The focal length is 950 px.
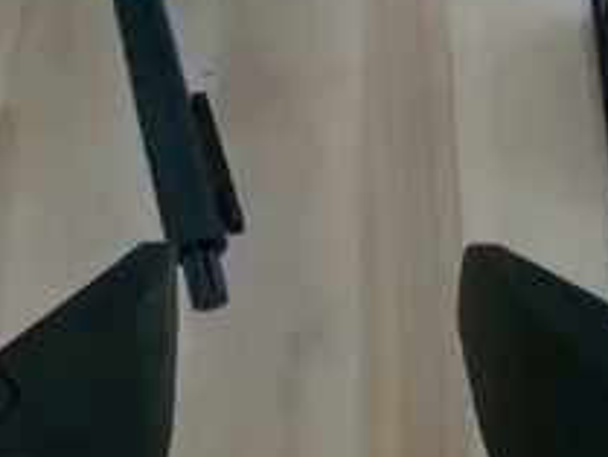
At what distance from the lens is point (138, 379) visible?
0.081 meters

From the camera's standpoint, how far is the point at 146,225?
7.72 inches

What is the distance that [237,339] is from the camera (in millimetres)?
202

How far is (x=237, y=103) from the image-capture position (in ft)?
0.715

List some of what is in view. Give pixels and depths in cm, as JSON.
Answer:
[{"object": "pen", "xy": [146, 50], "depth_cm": 16.7}]

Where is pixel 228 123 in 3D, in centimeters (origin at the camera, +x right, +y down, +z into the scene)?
(-1.8, -2.4, 21.5)

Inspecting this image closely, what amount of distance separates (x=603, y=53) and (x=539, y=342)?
0.798 feet

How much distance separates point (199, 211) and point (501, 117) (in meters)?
0.143

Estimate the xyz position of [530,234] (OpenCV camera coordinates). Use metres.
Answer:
(0.062, 0.001, 0.267)

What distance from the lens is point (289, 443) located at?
0.670 ft

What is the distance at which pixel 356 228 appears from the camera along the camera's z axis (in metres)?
0.230

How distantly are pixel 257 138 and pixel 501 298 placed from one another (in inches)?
5.16

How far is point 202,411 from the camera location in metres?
0.193

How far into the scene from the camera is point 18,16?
18.9cm

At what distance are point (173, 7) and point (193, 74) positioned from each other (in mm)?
17
